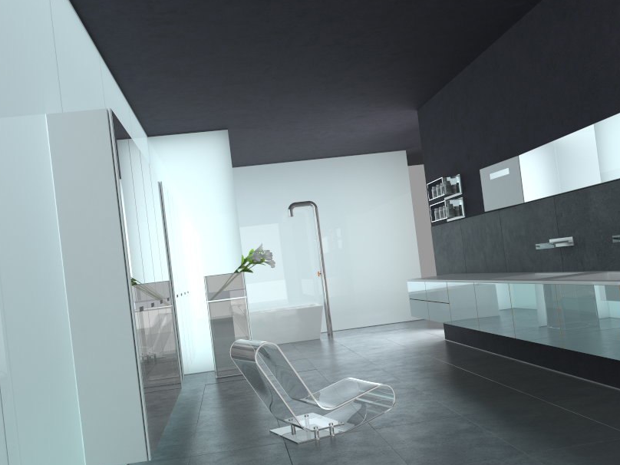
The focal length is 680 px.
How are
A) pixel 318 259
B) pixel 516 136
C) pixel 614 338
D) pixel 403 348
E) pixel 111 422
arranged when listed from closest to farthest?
pixel 111 422 → pixel 614 338 → pixel 516 136 → pixel 403 348 → pixel 318 259

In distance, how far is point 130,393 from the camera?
419 centimetres

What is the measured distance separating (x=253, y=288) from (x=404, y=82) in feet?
21.8

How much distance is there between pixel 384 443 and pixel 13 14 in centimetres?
390

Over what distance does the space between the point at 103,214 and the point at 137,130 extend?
5482mm

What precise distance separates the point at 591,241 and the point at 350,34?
317 cm

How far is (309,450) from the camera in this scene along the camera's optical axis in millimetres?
5294

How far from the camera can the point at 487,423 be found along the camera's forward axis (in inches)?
216

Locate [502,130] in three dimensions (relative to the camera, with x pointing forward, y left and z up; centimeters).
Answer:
(806, -226, 120)

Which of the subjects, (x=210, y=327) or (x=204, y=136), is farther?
(x=204, y=136)

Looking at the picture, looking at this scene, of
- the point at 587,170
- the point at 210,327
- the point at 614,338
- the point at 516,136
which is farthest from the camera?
the point at 210,327

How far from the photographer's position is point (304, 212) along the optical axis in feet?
48.6

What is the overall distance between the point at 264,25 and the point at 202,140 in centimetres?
445

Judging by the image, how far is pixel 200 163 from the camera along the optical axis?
1079 cm

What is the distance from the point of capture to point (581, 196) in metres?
6.42

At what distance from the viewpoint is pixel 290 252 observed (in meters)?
14.7

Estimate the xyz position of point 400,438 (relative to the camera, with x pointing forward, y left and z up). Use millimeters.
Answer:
(5342, -721, -1634)

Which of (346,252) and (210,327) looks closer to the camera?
(210,327)

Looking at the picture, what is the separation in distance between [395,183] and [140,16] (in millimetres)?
9735

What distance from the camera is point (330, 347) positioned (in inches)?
465

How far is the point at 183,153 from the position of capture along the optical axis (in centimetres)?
1077

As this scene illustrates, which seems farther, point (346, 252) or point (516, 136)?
point (346, 252)

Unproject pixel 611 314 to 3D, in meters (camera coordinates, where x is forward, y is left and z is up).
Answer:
(4.79, -2.13, -0.58)
